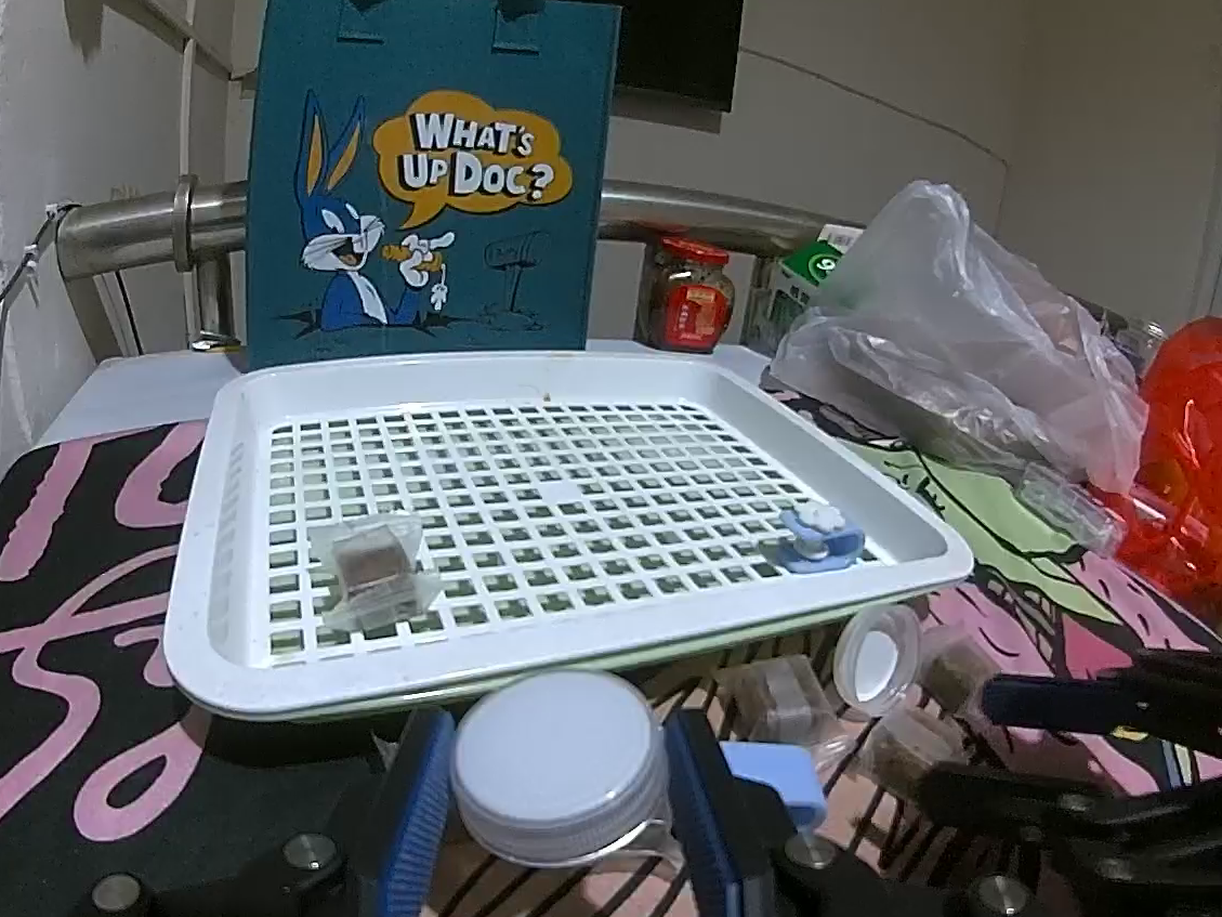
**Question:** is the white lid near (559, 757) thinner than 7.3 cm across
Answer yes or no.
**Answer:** yes

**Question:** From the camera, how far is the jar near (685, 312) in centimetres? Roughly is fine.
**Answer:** 56 cm

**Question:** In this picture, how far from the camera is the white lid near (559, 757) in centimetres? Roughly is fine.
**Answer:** 11 cm

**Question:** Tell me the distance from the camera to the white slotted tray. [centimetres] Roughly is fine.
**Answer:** 30 cm

